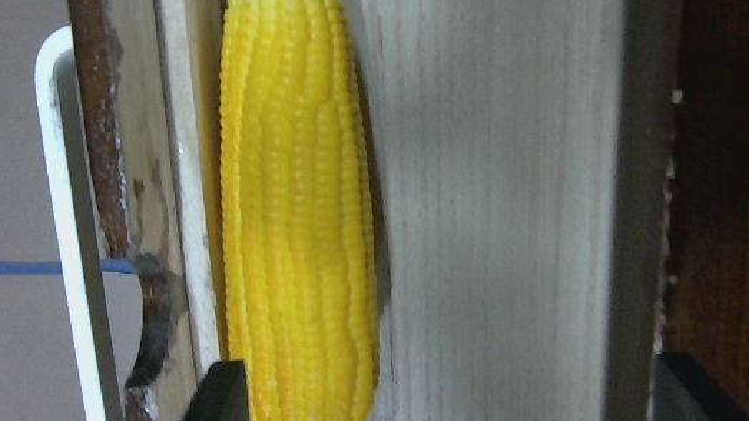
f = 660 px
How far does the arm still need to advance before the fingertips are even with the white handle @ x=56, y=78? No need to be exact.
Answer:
Still 6 cm.
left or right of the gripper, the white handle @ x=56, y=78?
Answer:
The answer is left.
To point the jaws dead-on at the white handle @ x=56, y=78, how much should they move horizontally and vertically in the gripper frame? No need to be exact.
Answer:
It's 12 cm left and 7 cm up.
